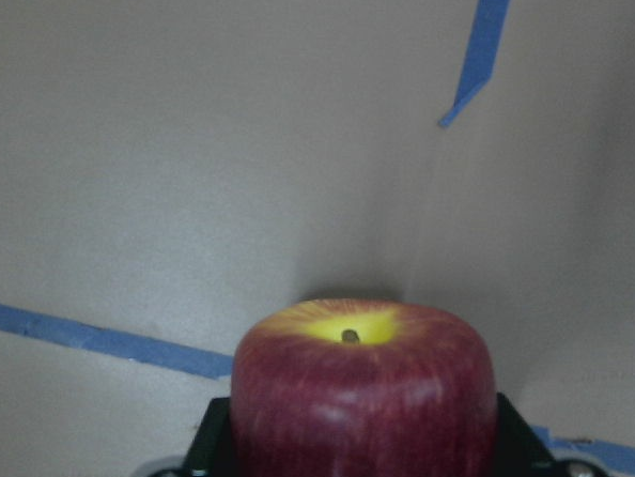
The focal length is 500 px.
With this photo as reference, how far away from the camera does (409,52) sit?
0.166 m

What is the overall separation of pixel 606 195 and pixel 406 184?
0.217ft

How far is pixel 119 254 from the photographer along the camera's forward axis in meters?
0.180

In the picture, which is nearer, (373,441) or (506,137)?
(373,441)

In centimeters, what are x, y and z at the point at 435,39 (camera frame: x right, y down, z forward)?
(3.9, -6.6, 16.5)

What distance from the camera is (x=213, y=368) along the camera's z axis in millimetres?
181

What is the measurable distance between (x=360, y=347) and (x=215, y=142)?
0.091m

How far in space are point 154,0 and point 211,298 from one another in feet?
0.347

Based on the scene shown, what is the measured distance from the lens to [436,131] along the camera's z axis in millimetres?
168

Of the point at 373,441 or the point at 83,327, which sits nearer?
the point at 373,441

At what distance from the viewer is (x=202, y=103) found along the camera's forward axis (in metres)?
0.173

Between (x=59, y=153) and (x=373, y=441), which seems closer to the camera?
(x=373, y=441)

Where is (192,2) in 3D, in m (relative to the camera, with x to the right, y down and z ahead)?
(-0.043, -0.081, 0.170)

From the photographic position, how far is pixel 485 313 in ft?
0.564

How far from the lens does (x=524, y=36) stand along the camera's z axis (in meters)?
0.163

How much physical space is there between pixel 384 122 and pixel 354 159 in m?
0.016

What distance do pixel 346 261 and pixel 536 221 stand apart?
0.065 m

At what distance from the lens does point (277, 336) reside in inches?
5.23

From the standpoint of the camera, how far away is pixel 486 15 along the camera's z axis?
0.163 metres

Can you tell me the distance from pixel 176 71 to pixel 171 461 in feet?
0.466

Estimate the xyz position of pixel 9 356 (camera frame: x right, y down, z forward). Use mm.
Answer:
(-116, 45, 187)
